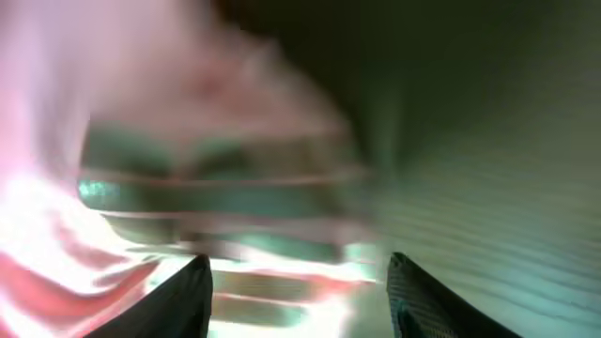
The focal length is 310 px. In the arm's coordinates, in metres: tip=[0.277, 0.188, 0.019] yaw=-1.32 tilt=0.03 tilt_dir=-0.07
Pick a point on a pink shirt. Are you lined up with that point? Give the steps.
Pink shirt: pixel (56, 235)
Where the gripper would land: (297, 222)
Offset right in the image ≈ -0.102 m
Offset up in the image ≈ -0.007 m
Image right, in the arm's axes = (cos(yaw), sin(yaw)) = (cos(-1.32), sin(-1.32)) = (0.248, -0.969)
Image up, in the arm's axes = (-sin(yaw), cos(yaw)) = (0.969, 0.248)
Move = offset right · image right + offset up · image up = -0.102 · (0.248, -0.969) + (-0.007) · (0.969, 0.248) = (-0.032, 0.097) m
Goal = tip + move = (0.277, 0.188) + (-0.032, 0.097) = (0.245, 0.285) m
Length of the move = √((-0.032)² + 0.097²) = 0.102 m
Lined up (within 0.02 m)? 0.102 ≥ 0.02, so no
